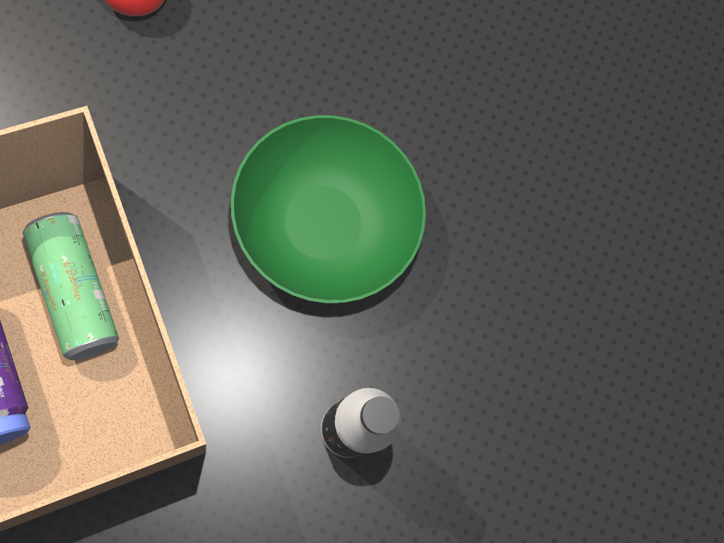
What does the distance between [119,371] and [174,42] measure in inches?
14.04

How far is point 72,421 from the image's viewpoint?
0.863 m

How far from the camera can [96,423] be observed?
2.843 feet

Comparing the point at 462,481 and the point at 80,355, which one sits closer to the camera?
the point at 80,355

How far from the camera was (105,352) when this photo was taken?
883mm

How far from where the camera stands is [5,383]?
0.797 meters

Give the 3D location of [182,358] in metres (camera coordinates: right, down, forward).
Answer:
(-0.177, 0.086, 0.897)

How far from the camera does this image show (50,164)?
2.759 feet

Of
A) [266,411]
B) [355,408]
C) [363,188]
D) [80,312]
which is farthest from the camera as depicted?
[363,188]

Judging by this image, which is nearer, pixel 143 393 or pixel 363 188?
pixel 143 393

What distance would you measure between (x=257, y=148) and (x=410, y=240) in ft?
0.587

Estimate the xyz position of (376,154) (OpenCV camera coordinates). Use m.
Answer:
(0.015, -0.121, 0.943)

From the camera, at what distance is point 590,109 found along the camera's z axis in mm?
1038

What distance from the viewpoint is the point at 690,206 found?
40.56 inches

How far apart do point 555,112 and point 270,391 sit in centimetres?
44.9

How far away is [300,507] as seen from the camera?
0.883 meters

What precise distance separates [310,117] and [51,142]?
25.3cm
